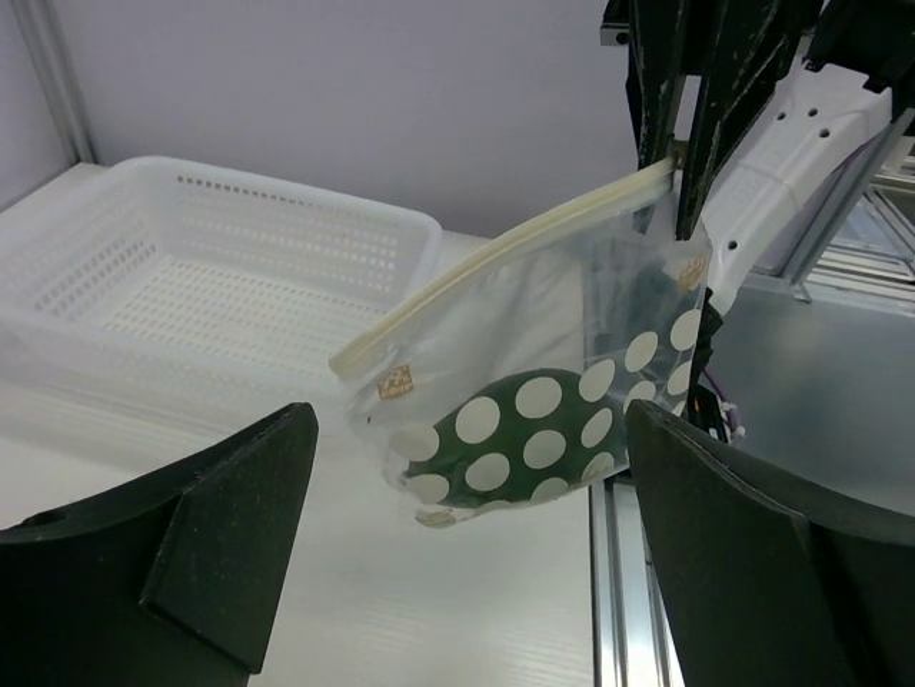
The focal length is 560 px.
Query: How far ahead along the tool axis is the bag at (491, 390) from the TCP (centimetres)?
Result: 3.0 cm.
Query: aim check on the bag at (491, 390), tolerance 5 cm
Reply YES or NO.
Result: YES.
